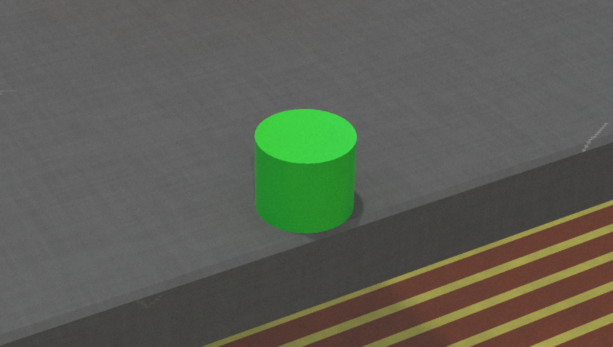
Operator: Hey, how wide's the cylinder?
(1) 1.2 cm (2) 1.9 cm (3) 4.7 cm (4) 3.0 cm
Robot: 4
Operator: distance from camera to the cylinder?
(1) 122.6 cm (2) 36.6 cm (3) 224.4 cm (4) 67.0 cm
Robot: 2
